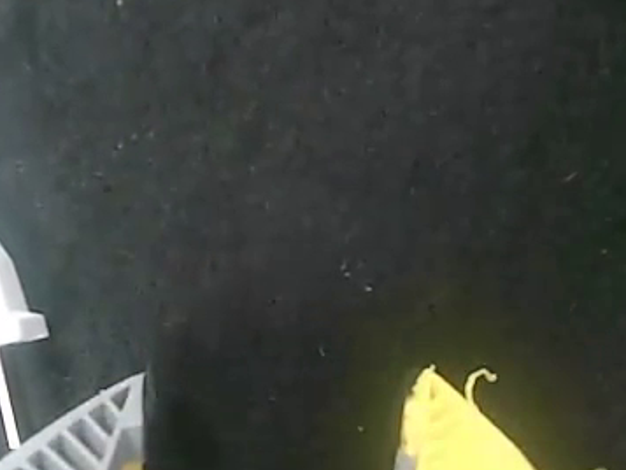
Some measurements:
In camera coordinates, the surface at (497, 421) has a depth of 5.1 in.
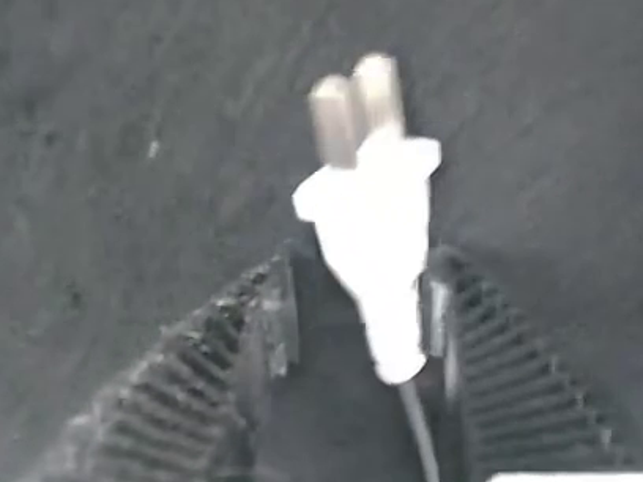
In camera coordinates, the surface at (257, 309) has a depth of 4.4 in.
